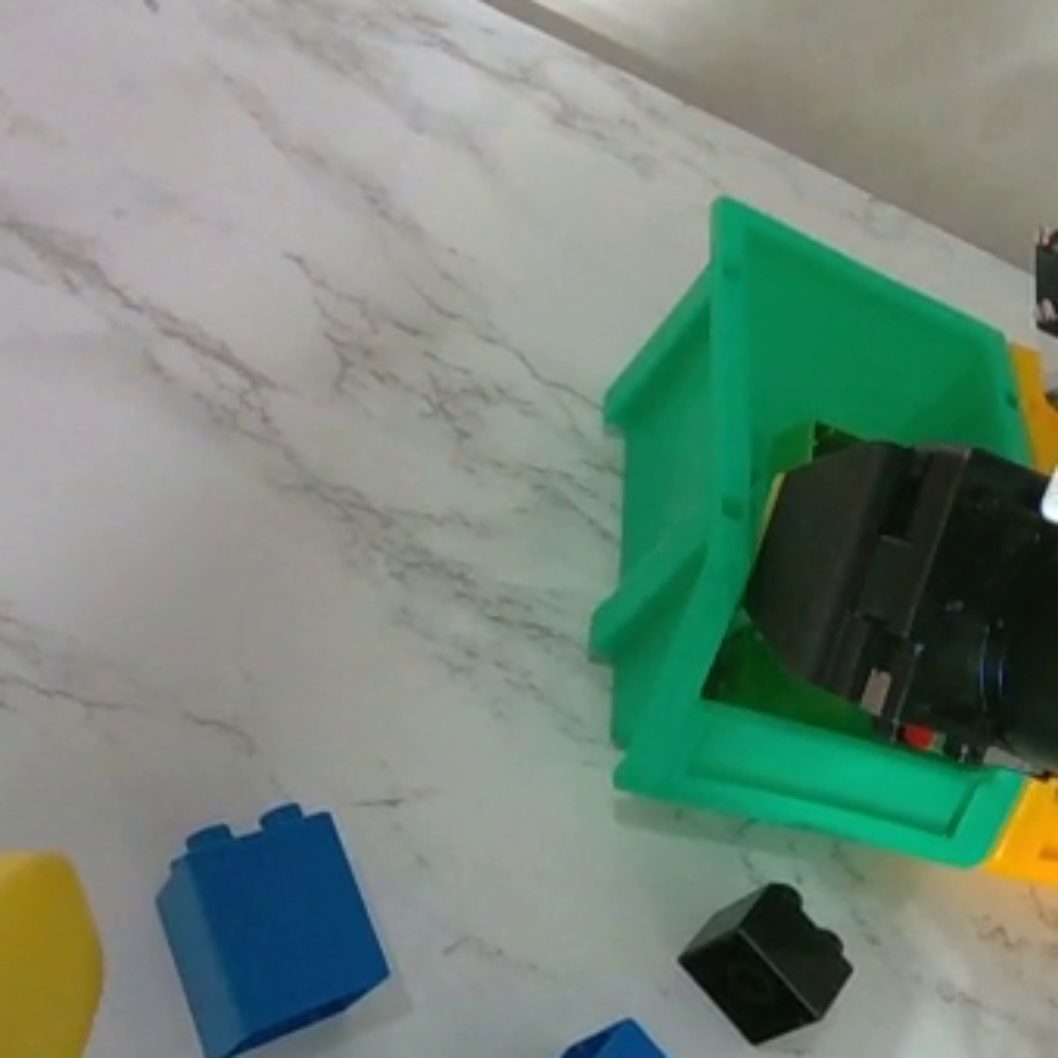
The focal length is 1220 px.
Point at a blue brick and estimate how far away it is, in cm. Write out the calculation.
Position in the image: (266, 916)
Edges: (229, 830), (301, 1026)
Size in pixels = sqrt((301 - 229)^2 + (1026 - 830)^2) = 209 px
True size: about 4.2 cm
Distance = focal length * true size / size in pixels = 1220 * 4.2 / 209 = 24.5 cm
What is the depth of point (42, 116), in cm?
36.0
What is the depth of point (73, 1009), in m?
0.092
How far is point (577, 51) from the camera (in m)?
0.525
